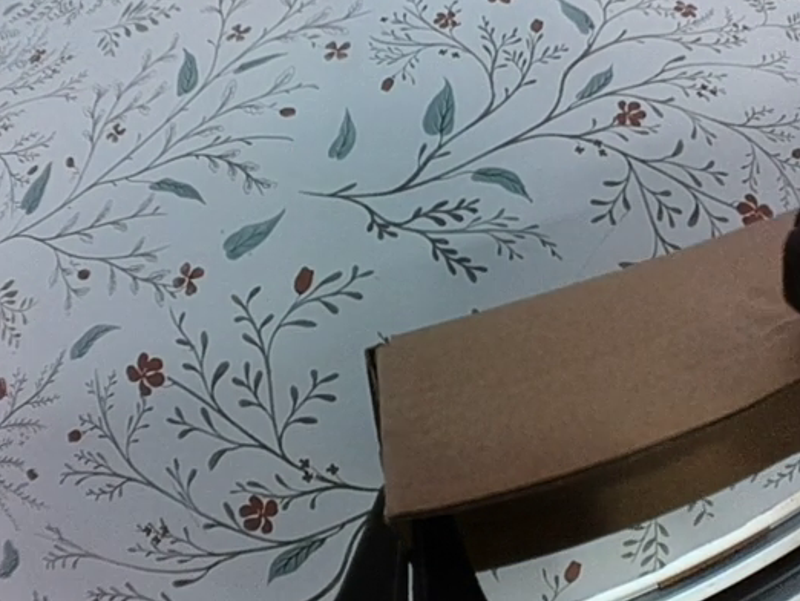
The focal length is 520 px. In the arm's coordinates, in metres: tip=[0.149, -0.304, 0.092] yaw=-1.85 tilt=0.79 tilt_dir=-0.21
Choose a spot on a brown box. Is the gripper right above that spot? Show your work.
Brown box: pixel (547, 463)
Going straight down, the gripper lands at: (410, 508)
Error right in the image ≈ 0.021 m
Error up in the image ≈ 0.011 m
Image right, in the arm's axes = (cos(yaw), sin(yaw)) = (cos(-1.85), sin(-1.85)) = (-0.276, -0.961)
Image up, in the arm's axes = (-sin(yaw), cos(yaw)) = (0.961, -0.276)
Move = error right · image right + error up · image up = 0.021 · (-0.276, -0.961) + 0.011 · (0.961, -0.276) = (0.005, -0.023) m
New position = tip + move = (0.149, -0.304) + (0.005, -0.023) = (0.154, -0.327) m
Length of the move = √(0.005² + (-0.023)²) = 0.024 m
Lined up (within 0.02 m)? 0.024 ≥ 0.02, so no
